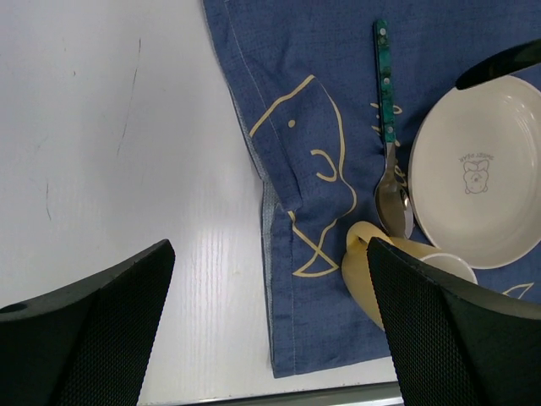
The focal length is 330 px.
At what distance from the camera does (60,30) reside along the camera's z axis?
9.82 inches

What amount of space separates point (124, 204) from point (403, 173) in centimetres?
26.0

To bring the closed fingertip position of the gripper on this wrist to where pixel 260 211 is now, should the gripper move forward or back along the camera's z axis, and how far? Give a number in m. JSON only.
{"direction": "forward", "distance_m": 0.153}

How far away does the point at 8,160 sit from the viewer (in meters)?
0.251

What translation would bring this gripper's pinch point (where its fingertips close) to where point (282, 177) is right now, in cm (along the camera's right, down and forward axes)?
(1.0, -4.1, 12.6)

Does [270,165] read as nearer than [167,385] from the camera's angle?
Yes

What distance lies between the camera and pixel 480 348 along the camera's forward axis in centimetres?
6.9

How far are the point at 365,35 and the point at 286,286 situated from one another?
0.802 ft

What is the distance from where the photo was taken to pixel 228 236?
0.978 feet

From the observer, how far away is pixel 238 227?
0.299 m

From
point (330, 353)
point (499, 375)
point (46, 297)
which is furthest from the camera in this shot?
point (330, 353)

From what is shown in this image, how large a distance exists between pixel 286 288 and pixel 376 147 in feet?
0.520

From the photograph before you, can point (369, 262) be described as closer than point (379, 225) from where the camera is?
Yes

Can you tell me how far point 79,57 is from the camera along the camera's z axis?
10.01 inches

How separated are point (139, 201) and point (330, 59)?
210 millimetres

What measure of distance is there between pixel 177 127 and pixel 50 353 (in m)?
0.234

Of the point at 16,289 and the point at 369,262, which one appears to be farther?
the point at 16,289

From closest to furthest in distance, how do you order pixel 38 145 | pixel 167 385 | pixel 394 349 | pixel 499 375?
1. pixel 499 375
2. pixel 394 349
3. pixel 38 145
4. pixel 167 385

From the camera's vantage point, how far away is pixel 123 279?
10.0cm

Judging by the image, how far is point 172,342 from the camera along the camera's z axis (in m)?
0.298

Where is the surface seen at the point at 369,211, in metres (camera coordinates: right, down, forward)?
(0.089, 0.005, 0.306)

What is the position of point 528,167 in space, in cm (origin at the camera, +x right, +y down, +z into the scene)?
(28.3, -4.2, 36.2)

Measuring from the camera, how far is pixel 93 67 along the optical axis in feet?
0.845

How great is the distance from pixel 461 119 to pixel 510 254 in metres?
0.153

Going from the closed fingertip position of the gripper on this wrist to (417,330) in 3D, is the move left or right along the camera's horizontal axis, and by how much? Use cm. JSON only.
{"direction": "right", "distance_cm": 4.5}

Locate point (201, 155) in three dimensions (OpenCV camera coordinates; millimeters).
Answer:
(-62, -43, 284)

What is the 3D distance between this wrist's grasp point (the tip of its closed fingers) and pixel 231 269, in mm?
162
